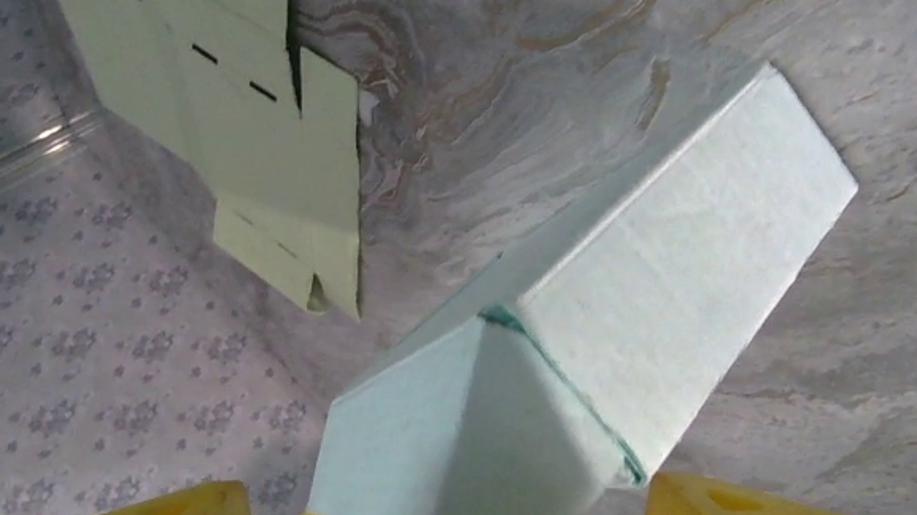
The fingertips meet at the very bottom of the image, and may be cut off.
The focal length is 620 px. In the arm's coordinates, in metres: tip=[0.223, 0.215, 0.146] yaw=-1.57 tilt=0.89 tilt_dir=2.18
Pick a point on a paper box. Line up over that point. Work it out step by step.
Paper box: at (599, 321)
Where the gripper would land: (583, 368)
Error right in the picture: about -0.003 m
Error up in the picture: about 0.003 m
Picture right, in the arm's axes = (cos(yaw), sin(yaw)) = (cos(-1.57), sin(-1.57)) = (0.001, -1.000)
Picture up, in the arm's axes = (-sin(yaw), cos(yaw)) = (1.000, 0.001)
Move = error right * picture right + error up * picture up = -0.003 * (0.001, -1.000) + 0.003 * (1.000, 0.001) = (0.003, 0.003) m
New position = tip + move = (0.223, 0.215) + (0.003, 0.003) = (0.226, 0.218) m
Length of the move = sqrt(0.003^2 + 0.003^2) = 0.004 m
Lined up to begin with (within 0.02 m)? 0.004 < 0.02, so yes
